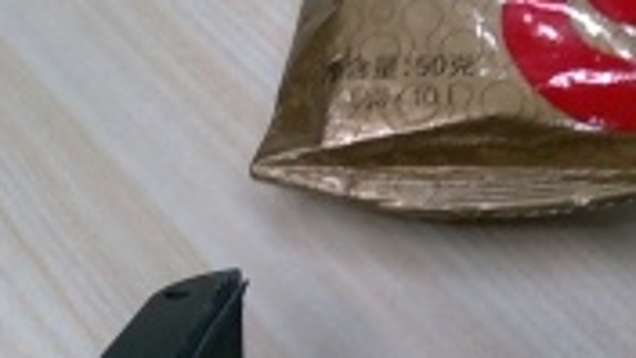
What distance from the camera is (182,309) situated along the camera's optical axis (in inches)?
3.42

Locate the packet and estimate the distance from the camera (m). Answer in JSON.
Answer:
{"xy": [554, 12], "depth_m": 0.132}

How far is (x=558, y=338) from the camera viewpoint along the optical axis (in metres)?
0.127

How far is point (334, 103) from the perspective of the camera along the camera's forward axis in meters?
0.136

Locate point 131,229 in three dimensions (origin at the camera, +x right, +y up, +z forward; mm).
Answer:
(-34, -10, 150)

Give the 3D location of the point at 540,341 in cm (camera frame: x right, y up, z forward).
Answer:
(3.7, -2.7, 12.7)

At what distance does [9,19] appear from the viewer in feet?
0.592

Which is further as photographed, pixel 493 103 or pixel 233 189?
pixel 233 189

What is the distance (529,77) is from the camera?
0.129 metres

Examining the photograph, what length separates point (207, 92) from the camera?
0.163m

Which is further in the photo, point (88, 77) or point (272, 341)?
point (88, 77)

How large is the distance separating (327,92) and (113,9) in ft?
0.210

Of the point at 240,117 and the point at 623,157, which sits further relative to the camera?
the point at 240,117

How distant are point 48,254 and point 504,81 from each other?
0.088 meters

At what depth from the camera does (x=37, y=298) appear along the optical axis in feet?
0.478

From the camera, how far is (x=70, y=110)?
166 mm

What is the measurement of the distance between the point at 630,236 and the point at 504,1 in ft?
0.151

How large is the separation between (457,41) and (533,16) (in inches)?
0.52
